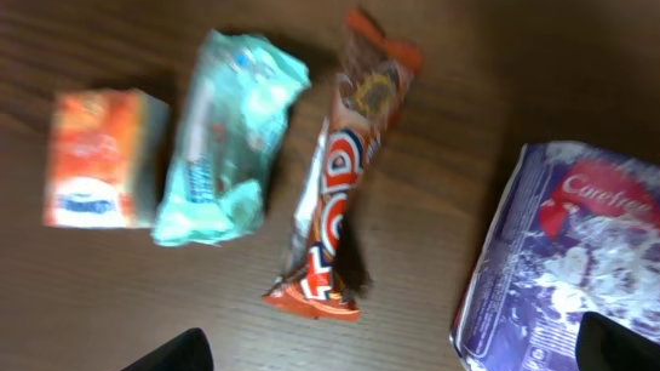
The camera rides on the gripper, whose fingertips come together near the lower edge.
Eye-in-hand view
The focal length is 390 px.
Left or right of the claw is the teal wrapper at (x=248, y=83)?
left
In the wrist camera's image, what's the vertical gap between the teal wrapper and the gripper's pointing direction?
1.9 inches up
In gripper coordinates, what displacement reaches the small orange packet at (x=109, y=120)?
5.7 inches to the left / 1.2 inches up / 5.2 inches forward
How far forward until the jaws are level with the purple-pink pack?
around 3.3 inches
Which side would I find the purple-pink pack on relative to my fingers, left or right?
right
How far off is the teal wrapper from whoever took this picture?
around 7.7 inches
